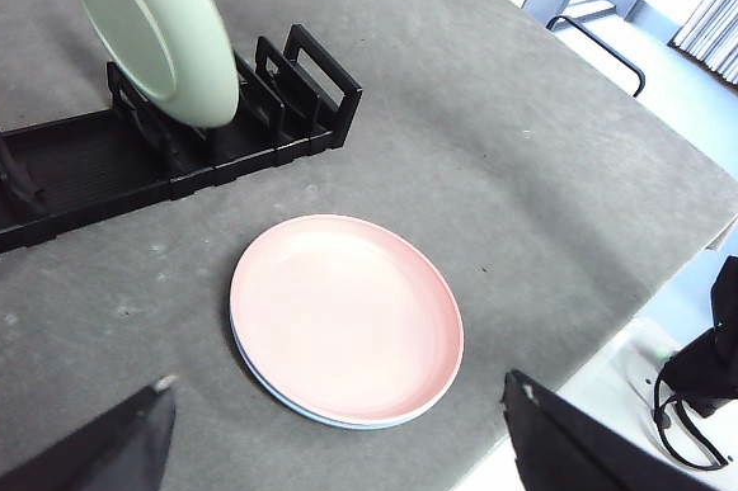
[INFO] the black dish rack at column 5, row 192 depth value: 470 millimetres.
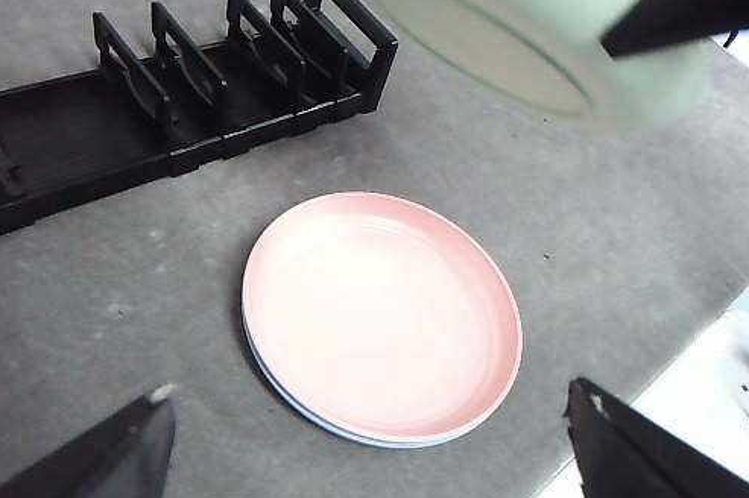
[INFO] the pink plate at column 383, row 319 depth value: 506 millimetres.
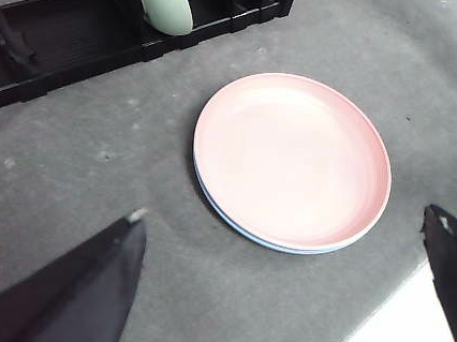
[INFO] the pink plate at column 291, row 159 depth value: 510 millimetres.
